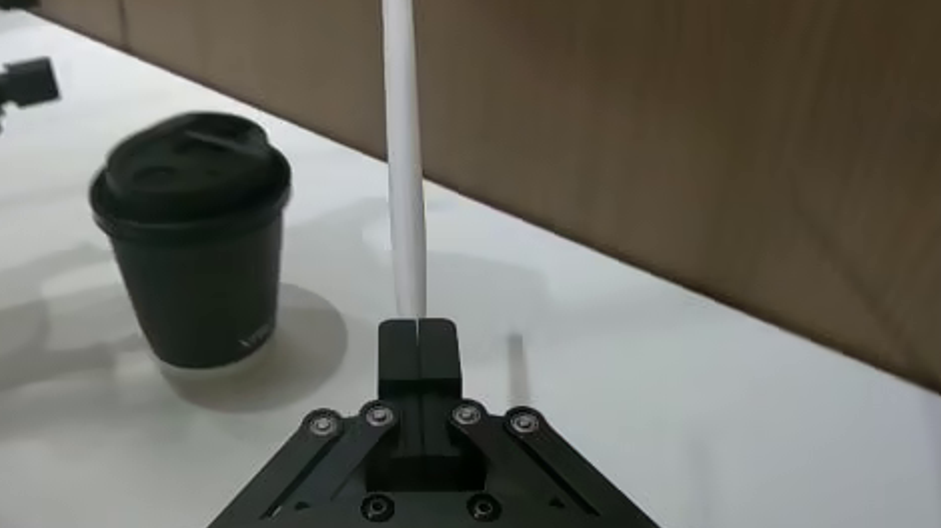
Would the cup at [199, 257] make it through a 12 centimeters-wide passage?
(A) No
(B) Yes
B
how long the cup at [199, 257] is?
(A) 7.7 centimeters
(B) 11.4 centimeters
B
Guess how far the cup at [199, 257] is from the lens.
(A) 58.6 centimeters
(B) 17.3 centimeters
(C) 9.4 centimeters
(D) 31.8 centimeters
D
